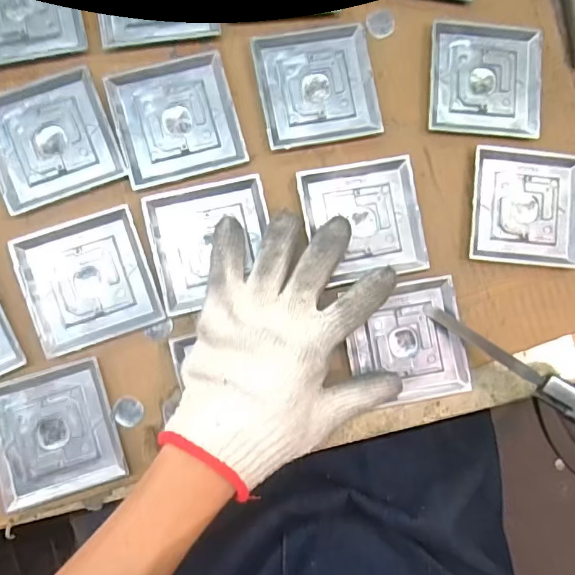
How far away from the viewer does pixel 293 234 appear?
0.359m

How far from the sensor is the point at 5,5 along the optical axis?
1.218ft

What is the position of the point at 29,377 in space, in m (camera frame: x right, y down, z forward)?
(-0.188, 0.066, 0.358)

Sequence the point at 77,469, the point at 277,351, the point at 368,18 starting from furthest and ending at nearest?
the point at 368,18, the point at 77,469, the point at 277,351

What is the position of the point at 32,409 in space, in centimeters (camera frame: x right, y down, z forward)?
(-18.6, 8.9, 35.7)

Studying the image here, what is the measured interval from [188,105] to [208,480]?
27.0 cm

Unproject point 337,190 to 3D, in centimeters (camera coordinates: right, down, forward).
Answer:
(3.9, -7.6, 38.2)

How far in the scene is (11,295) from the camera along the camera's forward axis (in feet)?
1.170

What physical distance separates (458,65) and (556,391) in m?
0.260

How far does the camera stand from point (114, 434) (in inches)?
14.14

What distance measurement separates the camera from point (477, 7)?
40.1 centimetres

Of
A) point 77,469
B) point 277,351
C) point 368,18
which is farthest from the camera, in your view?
point 368,18

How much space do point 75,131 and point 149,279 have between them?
0.126 m

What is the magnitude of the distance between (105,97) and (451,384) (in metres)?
0.343

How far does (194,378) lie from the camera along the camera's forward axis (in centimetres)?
33.1

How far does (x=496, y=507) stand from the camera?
45.7cm

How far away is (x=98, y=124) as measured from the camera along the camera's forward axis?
1.217 ft

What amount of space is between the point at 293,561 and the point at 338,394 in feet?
0.496

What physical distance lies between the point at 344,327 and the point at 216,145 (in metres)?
0.170

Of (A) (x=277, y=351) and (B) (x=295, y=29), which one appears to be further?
(B) (x=295, y=29)

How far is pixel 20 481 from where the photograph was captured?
1.157 ft

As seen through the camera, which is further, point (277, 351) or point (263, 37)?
point (263, 37)
